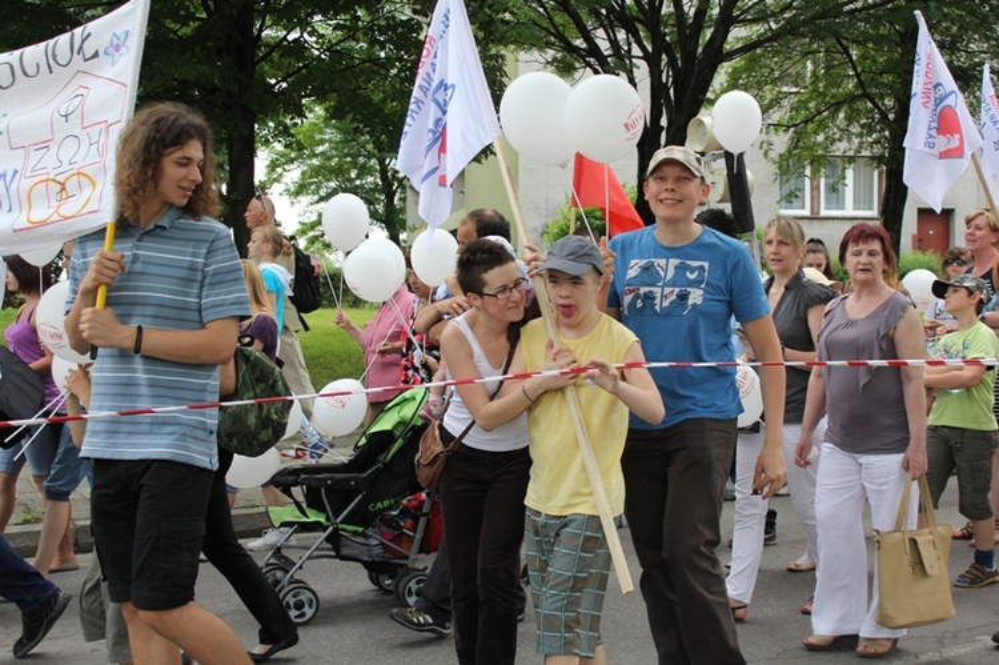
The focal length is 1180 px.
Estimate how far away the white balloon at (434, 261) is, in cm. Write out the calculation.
Edges: (434, 228), (434, 287)
Actual size ≈ 33.4 cm
Size in the image = 287 - 228 = 59 px
Distance = focal length · actual size / size in the image = 1180 · 33.4 / 59 = 668.0 cm
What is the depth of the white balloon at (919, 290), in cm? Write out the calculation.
Edges: (922, 268), (922, 312)
Actual size ≈ 35.4 cm
Size in the image = 312 - 268 = 44 px
Distance = focal length · actual size / size in the image = 1180 · 35.4 / 44 = 949.4 cm
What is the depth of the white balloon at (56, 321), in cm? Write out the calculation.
Edges: (55, 283), (76, 363)
Actual size ≈ 40.1 cm
Size in the image = √((76 - 55)² + (363 - 283)²) = 83 px
Distance = focal length · actual size / size in the image = 1180 · 40.1 / 83 = 570.1 cm
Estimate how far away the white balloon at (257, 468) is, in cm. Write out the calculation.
Edges: (226, 474), (280, 465)
Actual size ≈ 30.6 cm
Size in the image = √((280 - 226)² + (474 - 465)²) = 55 px
Distance = focal length · actual size / size in the image = 1180 · 30.6 / 55 = 656.5 cm
